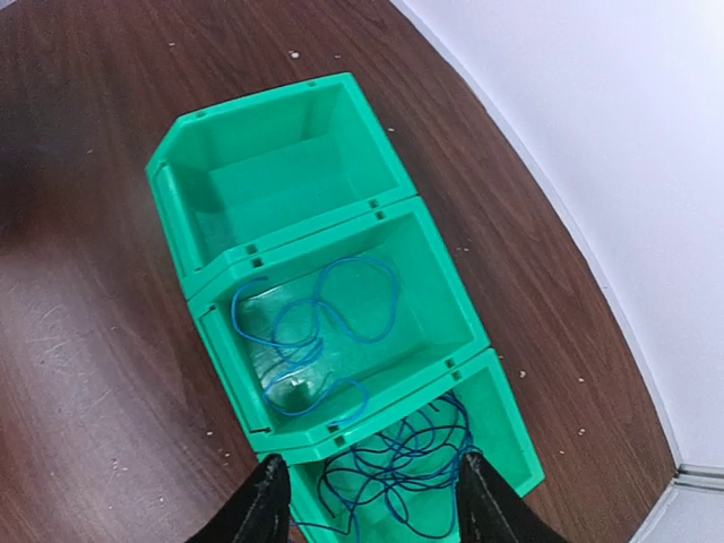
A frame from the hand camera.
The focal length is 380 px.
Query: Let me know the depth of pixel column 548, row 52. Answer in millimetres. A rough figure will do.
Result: 342
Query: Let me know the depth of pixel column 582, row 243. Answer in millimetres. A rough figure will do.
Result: 429
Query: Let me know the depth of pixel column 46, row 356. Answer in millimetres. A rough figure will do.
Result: 241
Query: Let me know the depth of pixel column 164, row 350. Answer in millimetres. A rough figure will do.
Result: 274
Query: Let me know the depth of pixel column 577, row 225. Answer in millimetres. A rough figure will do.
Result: 435
